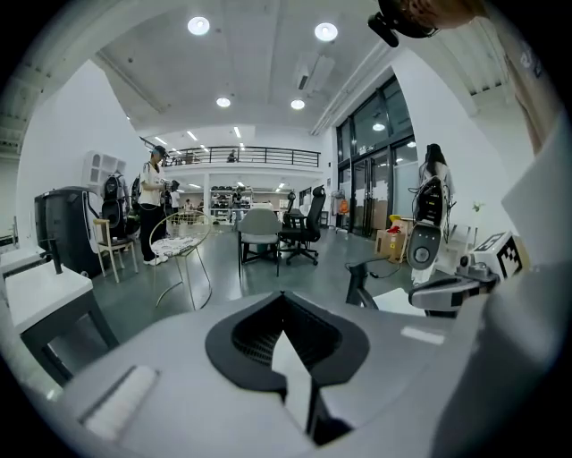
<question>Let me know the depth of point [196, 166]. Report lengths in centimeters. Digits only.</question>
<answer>463.7</answer>
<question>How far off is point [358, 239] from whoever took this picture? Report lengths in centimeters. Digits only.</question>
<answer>356.0</answer>
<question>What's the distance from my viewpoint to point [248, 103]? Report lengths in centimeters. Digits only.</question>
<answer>428.1</answer>
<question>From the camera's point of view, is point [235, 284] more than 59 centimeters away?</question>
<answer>Yes</answer>
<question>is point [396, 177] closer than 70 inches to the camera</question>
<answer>No</answer>
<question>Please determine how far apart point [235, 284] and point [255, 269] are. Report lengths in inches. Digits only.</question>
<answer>15.0</answer>
